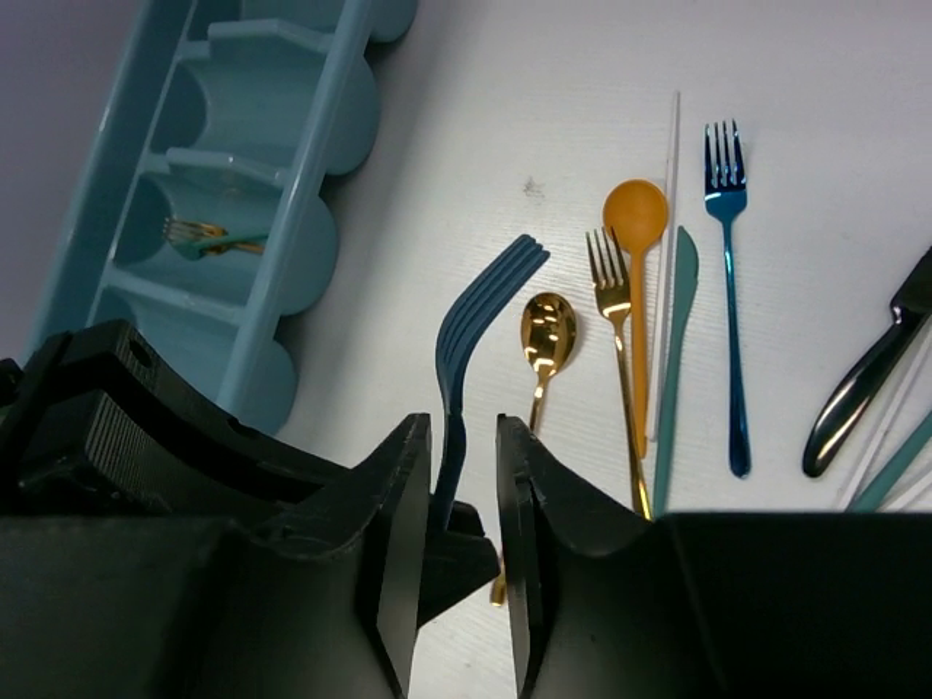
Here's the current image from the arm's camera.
(1) Is it accurate to tell a viewer of this photo that the slim teal utensil at x=688, y=258 sits on the right side of the dark slim utensil at x=910, y=306?
Solution: No
(2) Someone directly behind the camera, looking where it looks, wants to face the slim teal utensil at x=688, y=258. Should they turn right or left?
Solution: Right
(3) Pushing it away from the image centre, which direction does the dark slim utensil at x=910, y=306 go: left or right?
Solution: Right
